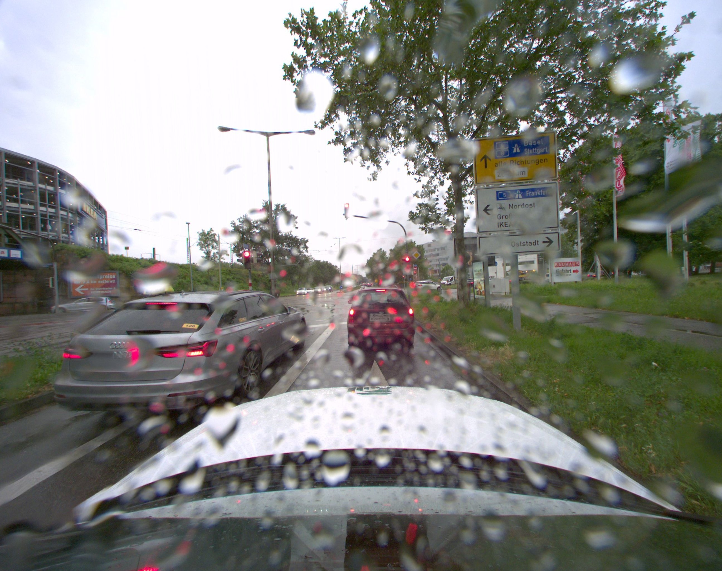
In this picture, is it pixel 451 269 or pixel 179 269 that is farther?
pixel 179 269

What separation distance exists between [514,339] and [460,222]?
10.2 ft

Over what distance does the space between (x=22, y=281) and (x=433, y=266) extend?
133ft

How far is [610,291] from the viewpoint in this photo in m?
14.0

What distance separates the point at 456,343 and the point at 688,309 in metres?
8.91

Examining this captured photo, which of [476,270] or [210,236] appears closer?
[476,270]

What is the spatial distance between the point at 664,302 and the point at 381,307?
11.5 m

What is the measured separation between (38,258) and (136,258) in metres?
10.2

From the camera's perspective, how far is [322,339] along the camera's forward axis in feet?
24.4

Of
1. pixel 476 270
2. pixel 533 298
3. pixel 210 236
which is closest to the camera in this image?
pixel 476 270

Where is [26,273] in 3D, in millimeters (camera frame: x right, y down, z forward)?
(-33665, -988, 26742)

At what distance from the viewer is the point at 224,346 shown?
3.17 meters

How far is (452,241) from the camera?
7.11m

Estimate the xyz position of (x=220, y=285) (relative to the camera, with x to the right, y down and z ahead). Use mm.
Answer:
(-22080, 169, 40877)

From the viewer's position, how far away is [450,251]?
23.4 feet

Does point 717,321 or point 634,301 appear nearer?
point 717,321

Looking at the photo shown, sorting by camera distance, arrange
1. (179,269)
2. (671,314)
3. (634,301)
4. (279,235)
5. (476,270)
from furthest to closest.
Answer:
(279,235)
(179,269)
(634,301)
(671,314)
(476,270)

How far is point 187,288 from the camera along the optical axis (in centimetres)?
3560

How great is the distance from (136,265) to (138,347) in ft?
141

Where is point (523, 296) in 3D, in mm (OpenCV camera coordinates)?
(10869, 835, 18659)

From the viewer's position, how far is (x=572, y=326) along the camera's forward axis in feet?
22.3

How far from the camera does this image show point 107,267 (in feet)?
98.8

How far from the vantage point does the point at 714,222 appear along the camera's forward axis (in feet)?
28.7
